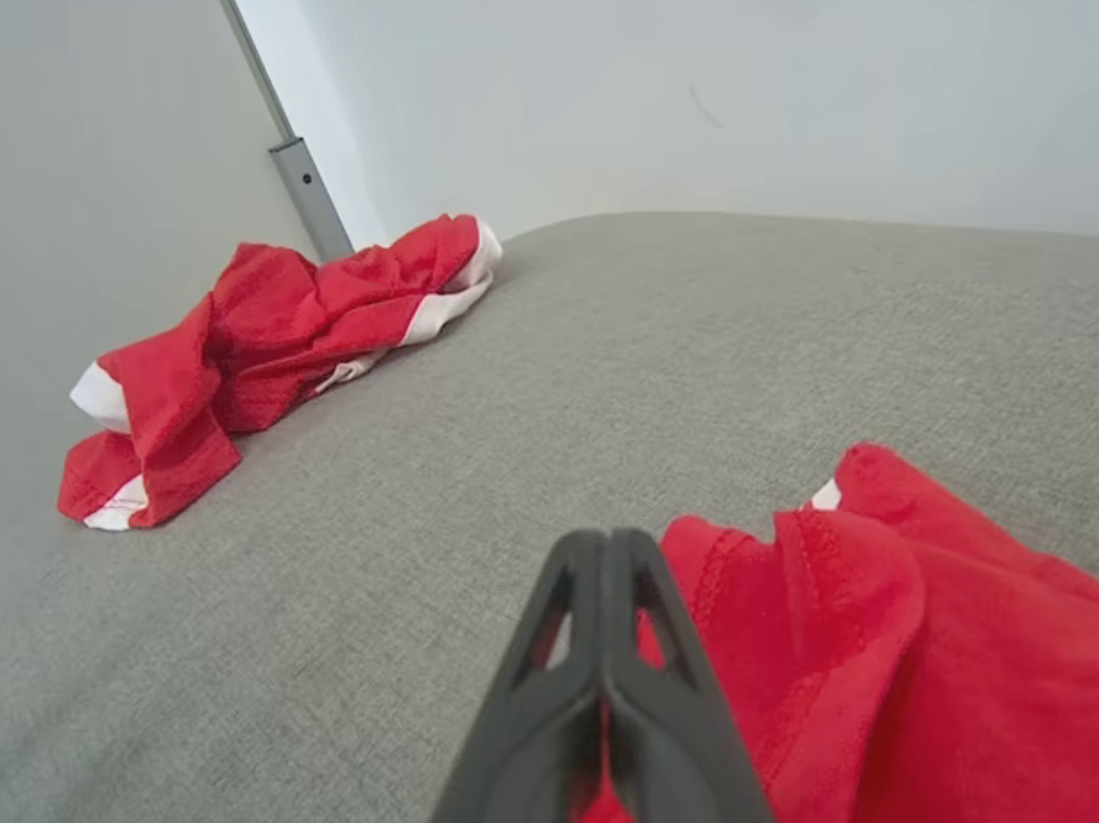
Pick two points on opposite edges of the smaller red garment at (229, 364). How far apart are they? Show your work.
Actual size ≈ 22.9 cm
Edge pixels: (63, 479), (445, 217)
Size in pixels = sqrt((445 - 63)^2 + (479 - 217)^2) = 463 px
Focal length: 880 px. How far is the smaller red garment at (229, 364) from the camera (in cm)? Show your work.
Distance = focal length * actual size / size in pixels = 880 * 22.9 / 463 = 43.5 cm
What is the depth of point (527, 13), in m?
0.730
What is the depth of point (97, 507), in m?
0.394
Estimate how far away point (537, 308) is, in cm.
41.9
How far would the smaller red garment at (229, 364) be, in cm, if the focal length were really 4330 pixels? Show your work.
Distance = focal length * actual size / size in pixels = 4330 * 22.9 / 463 = 214.2 cm
